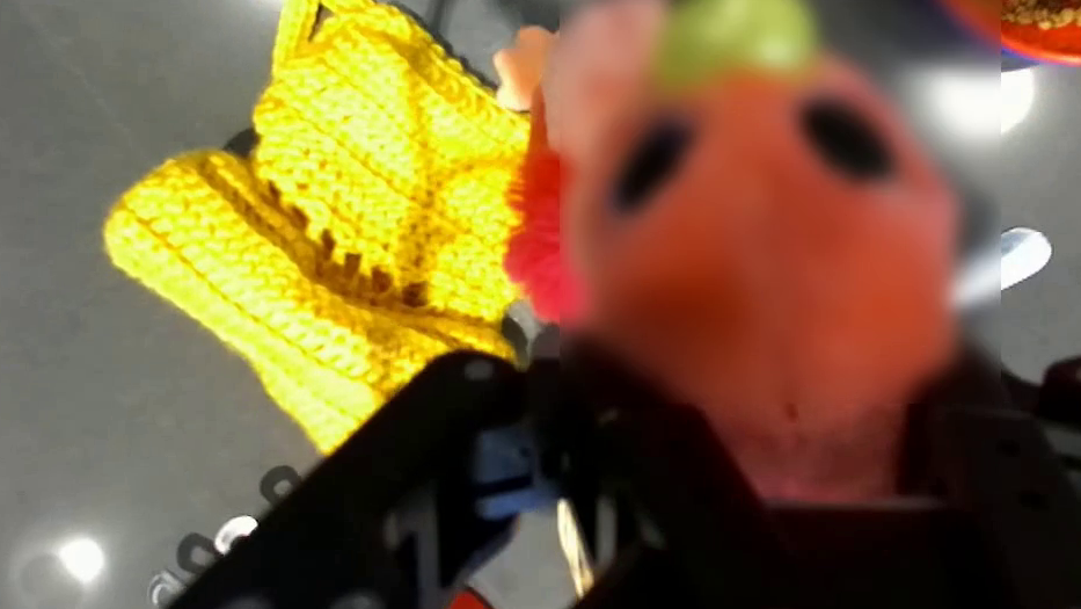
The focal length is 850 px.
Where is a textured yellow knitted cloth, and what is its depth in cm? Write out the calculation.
Location: (321, 246)
Opposite edges: (117, 265), (438, 44)
Apparent size = √((438 − 117)² + (265 − 44)²) = 390 px
True size ≈ 15.6 cm
Distance = focal length × true size ÷ apparent size = 850 × 15.6 ÷ 390 = 34.0 cm
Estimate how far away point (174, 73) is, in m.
0.397
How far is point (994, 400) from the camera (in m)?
0.116
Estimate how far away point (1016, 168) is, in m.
0.391
